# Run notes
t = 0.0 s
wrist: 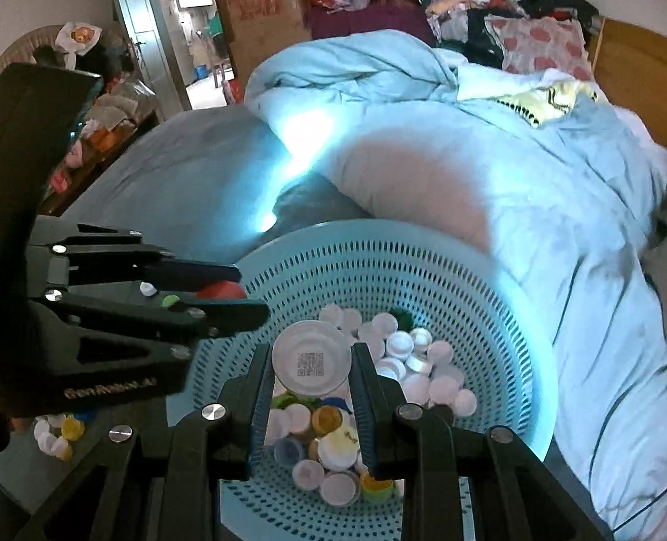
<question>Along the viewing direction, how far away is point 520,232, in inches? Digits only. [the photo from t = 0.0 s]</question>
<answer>14</answer>
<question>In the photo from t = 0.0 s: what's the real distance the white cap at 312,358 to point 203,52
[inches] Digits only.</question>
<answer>205</answer>
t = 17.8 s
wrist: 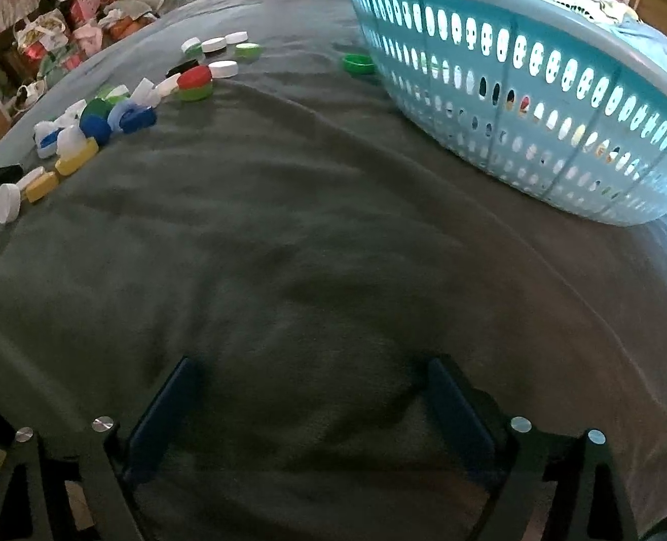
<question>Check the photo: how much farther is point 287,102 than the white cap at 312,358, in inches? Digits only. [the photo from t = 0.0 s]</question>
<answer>25</answer>
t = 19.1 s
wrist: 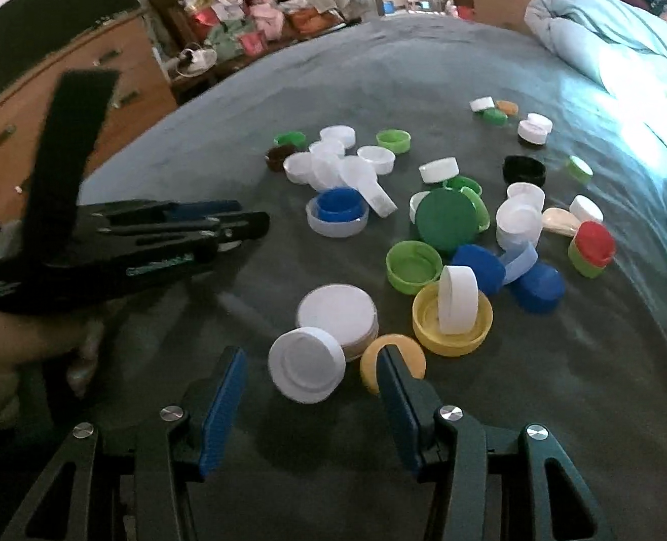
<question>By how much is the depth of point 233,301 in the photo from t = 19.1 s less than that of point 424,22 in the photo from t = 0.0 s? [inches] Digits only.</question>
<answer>38</answer>
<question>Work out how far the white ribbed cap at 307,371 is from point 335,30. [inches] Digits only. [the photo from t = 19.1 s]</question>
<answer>72</answer>
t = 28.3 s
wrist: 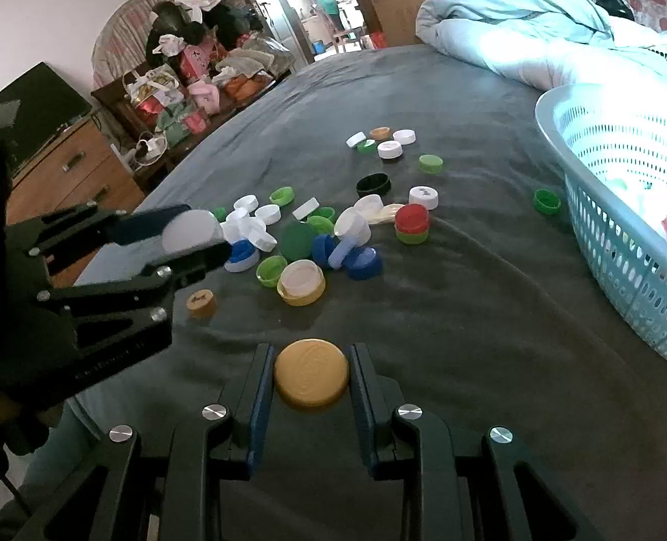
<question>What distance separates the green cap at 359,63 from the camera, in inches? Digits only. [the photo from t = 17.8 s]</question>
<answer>9</answer>
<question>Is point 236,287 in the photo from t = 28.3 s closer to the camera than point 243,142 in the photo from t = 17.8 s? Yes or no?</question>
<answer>No</answer>
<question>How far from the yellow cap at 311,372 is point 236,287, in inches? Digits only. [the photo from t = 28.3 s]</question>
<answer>8</answer>
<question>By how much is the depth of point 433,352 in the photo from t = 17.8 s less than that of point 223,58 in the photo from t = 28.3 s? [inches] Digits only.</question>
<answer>52</answer>
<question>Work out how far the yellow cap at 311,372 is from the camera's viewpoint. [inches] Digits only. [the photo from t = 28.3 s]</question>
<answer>4</answer>
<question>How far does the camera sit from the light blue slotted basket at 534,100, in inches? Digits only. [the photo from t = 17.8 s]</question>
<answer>4</answer>
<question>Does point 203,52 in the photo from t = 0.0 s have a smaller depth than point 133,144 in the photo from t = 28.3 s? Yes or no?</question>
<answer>No</answer>
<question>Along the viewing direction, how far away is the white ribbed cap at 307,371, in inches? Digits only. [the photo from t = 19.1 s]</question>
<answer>5</answer>
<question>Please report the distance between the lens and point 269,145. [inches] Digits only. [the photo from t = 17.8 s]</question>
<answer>7</answer>
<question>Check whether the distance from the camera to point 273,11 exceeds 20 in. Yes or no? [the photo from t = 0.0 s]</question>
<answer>Yes</answer>
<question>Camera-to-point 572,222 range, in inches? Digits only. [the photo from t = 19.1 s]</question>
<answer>7</answer>
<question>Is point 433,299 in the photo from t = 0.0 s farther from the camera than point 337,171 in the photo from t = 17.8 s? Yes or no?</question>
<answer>Yes</answer>
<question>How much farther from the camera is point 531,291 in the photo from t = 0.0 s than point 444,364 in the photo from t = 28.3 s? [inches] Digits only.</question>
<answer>5</answer>
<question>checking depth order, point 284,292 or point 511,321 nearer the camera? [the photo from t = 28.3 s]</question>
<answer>point 511,321</answer>
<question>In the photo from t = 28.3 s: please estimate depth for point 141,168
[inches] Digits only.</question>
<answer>45</answer>
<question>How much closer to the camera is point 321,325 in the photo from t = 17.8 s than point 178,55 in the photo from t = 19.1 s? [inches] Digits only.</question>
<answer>36</answer>
